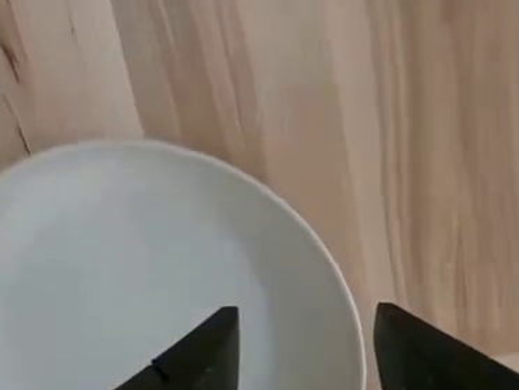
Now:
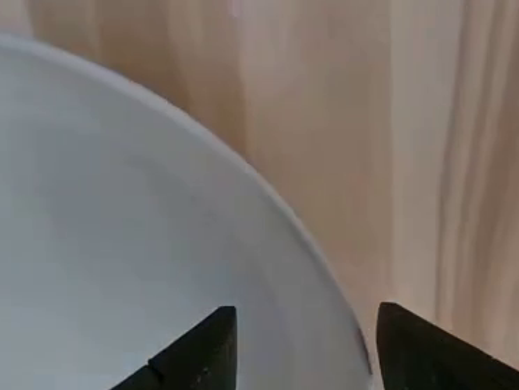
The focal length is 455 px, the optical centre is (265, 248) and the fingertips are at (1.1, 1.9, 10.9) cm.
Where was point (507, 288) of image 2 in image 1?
[435, 265]
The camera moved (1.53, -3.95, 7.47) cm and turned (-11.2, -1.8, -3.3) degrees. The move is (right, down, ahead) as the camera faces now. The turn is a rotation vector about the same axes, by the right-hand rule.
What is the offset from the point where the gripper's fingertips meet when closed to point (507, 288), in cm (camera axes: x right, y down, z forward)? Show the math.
Match in image 1: (435, 265)
Lens distortion: small
Corrected for the turn = (435, 265) rotated by (11.2, 1.8, 3.3) degrees = (455, 186)
Shift in y = 186 - 288 = -102 px
Pixels from centre = 186 - 248 = -62 px
Depth = (focal length * move down - pixels from centre * move ahead) / shift = (455 * (-3.95) - (-62) * 7.47) / (-102) = (-1797.25 - (-463.14)) / (-102) = -1334.11 / (-102) = 13.1 cm
Right of the camera = (x - centre x) * depth / focal length = (507 - 265) * 13.1 / 455 = 7.0 cm
Down from the camera = (y - centre y) * depth / focal length = (288 - 248) * 13.1 / 455 = 1.2 cm
Offset = (right, down, depth) - fingertips = (7.0, 1.2, 13.1) - (1.1, 1.9, 10.9) = (5.9, -0.7, 2.2) cm
Between the fingers? no
